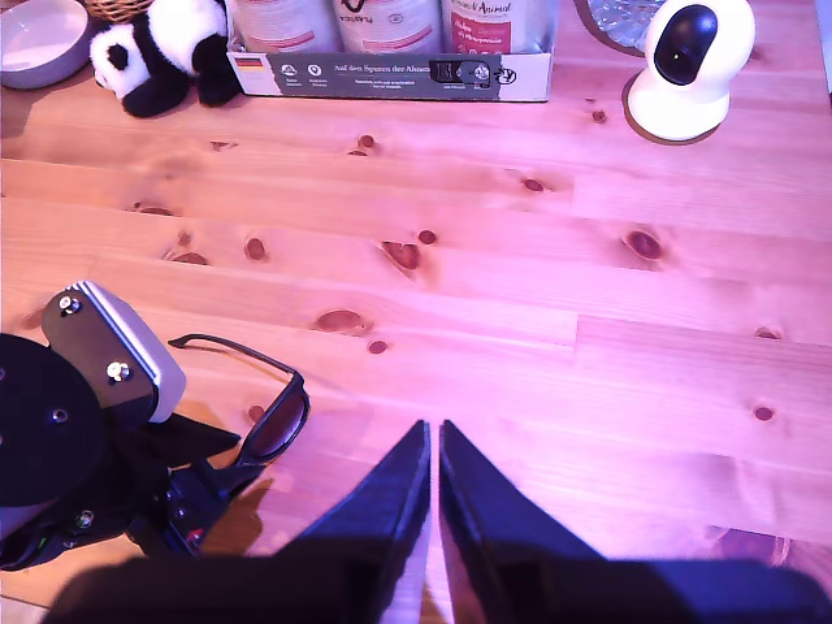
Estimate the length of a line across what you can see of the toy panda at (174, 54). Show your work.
True span ≈ 13.5 cm
Edges: (95, 70), (226, 45)
Apparent span = √((226 − 95)² + (70 − 45)²) = 133 px
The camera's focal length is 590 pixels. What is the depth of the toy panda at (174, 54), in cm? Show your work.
Distance = focal length × true span ÷ apparent span = 590 × 13.5 ÷ 133 = 59.9 cm
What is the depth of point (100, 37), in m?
0.590
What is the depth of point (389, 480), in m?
0.100
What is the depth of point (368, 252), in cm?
50.2
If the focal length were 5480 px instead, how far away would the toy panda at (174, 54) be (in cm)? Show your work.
Distance = focal length × true span ÷ apparent span = 5480 × 13.5 ÷ 133 = 556.2 cm
